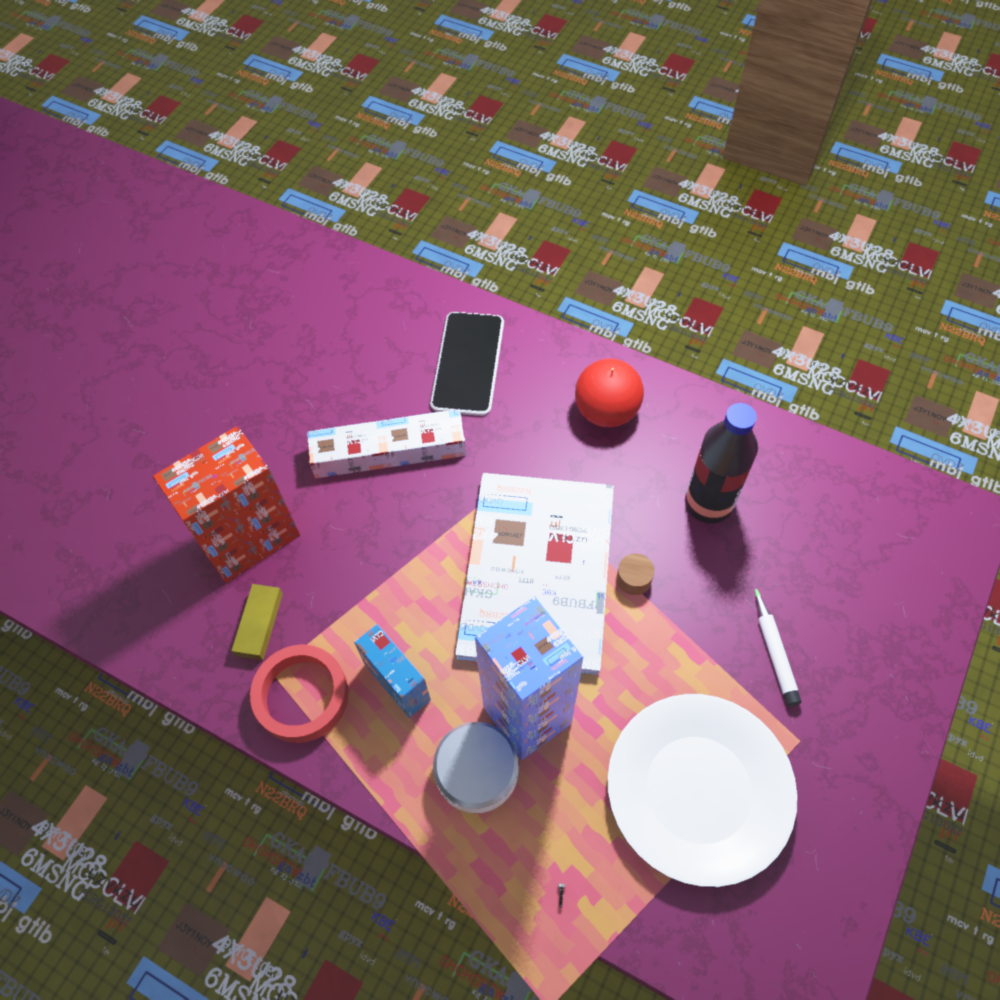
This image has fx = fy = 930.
(1) Find the distance between the box at column 528, row 676 and the camera.
[1] 778mm
[2] 463mm
Solution: 1
(2) How far is the spot at pixel column 845, row 654 from me, looking through this camera?
[1] 1845mm
[2] 1003mm
Solution: 2
(3) What's the 3D distance the cylinder at column 635, row 574 to the marker at column 777, row 654?
[1] 172mm
[2] 97mm
Solution: 1
